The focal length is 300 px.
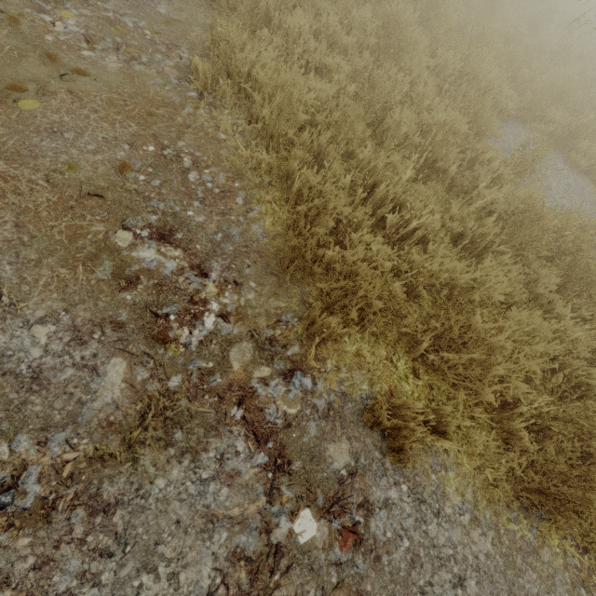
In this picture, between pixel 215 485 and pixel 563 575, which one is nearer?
pixel 215 485

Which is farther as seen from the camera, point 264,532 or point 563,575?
point 563,575

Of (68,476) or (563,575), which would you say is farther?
(563,575)

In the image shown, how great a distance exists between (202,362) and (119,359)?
48 cm

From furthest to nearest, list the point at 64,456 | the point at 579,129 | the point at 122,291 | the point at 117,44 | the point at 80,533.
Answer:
the point at 579,129 → the point at 117,44 → the point at 122,291 → the point at 64,456 → the point at 80,533

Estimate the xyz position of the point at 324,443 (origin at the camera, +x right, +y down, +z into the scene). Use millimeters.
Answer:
(181, 991, 2027)

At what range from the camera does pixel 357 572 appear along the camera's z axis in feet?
5.83

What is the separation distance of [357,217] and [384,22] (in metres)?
3.95

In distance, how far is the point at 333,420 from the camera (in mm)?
2119

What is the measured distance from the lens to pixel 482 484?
7.66 ft

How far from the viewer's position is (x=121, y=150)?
96.1 inches

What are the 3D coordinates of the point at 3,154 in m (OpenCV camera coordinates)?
(-2.05, -1.00, 2.08)

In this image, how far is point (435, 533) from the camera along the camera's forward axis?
2.04m

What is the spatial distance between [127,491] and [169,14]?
4.78 meters

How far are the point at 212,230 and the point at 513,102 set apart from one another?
6.79 metres

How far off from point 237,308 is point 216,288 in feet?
0.71

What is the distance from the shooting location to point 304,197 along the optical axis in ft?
8.71

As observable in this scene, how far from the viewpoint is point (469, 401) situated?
2.64 meters

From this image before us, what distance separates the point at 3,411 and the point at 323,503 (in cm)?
184

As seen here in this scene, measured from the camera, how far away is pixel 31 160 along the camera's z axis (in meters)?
2.13

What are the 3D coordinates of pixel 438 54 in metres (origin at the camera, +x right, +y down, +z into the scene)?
(2.33, -4.04, 4.95)

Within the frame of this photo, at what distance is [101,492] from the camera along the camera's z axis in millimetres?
1521

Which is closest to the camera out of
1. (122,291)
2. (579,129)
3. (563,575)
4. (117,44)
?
(122,291)
